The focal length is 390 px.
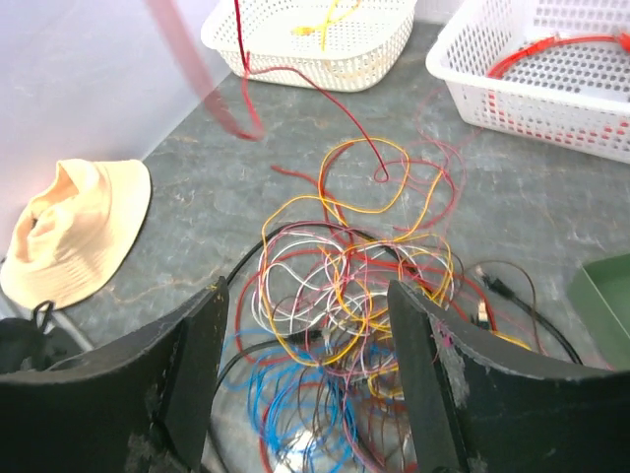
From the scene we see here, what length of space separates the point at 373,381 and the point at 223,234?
0.919ft

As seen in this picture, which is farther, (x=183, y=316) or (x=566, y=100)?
(x=566, y=100)

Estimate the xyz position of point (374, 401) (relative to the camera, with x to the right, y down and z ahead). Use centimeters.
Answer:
(5.8, 15.6, 36.4)

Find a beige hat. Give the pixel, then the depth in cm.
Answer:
(69, 233), 52.1 cm

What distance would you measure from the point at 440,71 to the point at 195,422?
435 millimetres

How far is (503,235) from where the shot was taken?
42.1cm

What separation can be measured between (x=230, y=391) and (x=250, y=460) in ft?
0.23

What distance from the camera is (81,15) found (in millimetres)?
577

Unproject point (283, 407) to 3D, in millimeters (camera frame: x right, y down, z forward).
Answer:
(-29, 172, 388)

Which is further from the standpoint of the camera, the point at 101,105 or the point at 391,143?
the point at 101,105

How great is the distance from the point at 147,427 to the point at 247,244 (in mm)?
439

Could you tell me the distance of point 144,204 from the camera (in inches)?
23.51

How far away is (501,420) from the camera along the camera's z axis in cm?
6.2

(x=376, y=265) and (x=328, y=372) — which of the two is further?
(x=376, y=265)

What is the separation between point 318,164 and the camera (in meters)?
0.55

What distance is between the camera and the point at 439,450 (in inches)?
3.62

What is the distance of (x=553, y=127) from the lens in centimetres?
41.5

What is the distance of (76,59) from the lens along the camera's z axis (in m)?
0.59
